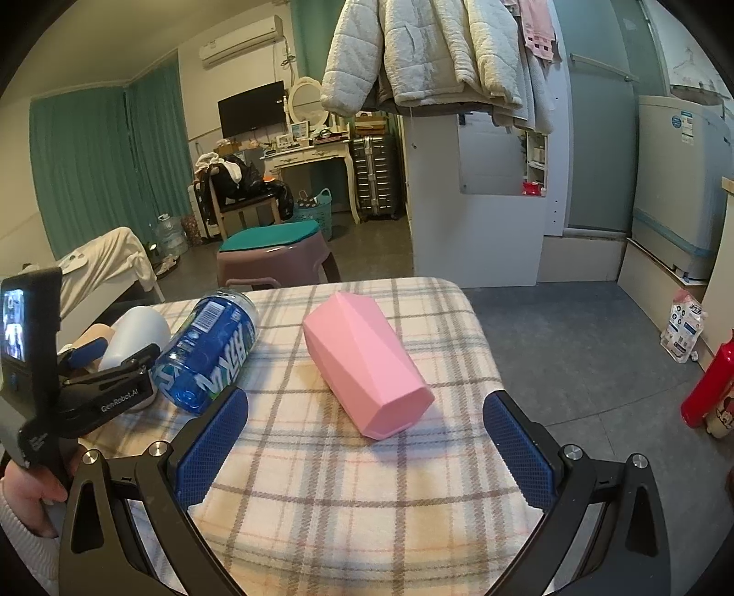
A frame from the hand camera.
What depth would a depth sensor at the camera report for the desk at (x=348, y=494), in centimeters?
14.4 centimeters
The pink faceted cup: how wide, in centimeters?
5.5 centimeters
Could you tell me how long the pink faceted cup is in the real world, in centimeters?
10.6 centimeters
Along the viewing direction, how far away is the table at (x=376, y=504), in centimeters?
13.6 centimeters
